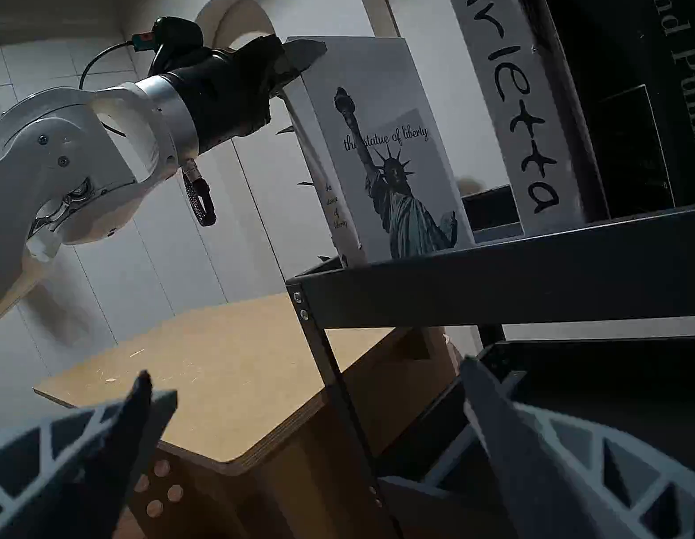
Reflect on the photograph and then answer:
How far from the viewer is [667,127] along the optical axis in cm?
21.9

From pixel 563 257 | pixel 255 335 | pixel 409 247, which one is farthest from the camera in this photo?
pixel 255 335

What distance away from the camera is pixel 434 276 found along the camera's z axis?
334 millimetres

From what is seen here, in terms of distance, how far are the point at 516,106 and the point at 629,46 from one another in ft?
0.236

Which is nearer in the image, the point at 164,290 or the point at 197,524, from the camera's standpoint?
the point at 197,524

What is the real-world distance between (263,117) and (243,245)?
92.67 inches

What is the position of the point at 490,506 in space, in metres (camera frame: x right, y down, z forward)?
(0.137, 0.222, 0.389)

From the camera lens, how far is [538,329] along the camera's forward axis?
1.897m

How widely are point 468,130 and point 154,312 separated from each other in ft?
6.656

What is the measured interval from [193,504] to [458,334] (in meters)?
1.293

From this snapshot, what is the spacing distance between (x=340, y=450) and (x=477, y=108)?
160.8 centimetres

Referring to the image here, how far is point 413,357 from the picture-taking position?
0.693 metres

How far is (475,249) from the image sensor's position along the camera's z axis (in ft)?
0.989

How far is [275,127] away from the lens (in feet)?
7.986

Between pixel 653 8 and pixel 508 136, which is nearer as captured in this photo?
pixel 653 8

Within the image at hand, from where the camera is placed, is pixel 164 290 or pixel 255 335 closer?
pixel 255 335

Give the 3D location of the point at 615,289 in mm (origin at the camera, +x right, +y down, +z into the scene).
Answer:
(158, 12, 248)

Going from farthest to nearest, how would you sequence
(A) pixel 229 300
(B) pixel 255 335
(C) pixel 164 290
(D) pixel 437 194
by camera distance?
(A) pixel 229 300, (C) pixel 164 290, (B) pixel 255 335, (D) pixel 437 194

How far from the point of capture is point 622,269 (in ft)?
0.790

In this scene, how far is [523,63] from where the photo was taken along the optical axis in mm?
255

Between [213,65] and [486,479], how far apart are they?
1.777 ft

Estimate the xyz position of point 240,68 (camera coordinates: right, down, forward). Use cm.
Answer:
(-8.8, -16.8, 34.8)

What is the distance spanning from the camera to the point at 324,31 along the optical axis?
1827 millimetres
